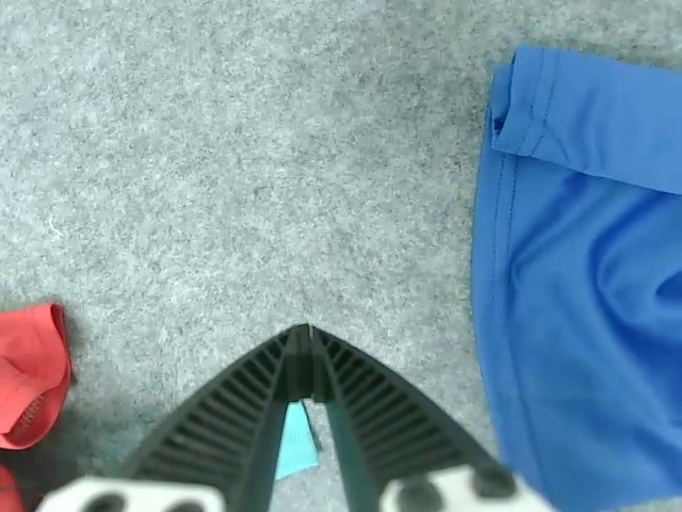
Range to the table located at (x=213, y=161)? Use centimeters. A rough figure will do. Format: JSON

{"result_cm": 26}

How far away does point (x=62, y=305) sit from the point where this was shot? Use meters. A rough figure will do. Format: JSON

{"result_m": 0.28}

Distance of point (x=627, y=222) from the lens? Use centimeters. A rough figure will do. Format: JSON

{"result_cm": 23}

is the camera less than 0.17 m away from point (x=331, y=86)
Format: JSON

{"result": false}

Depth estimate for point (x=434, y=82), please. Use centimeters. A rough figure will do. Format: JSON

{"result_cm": 25}

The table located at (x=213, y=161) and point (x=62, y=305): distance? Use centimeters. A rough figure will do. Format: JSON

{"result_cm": 12}

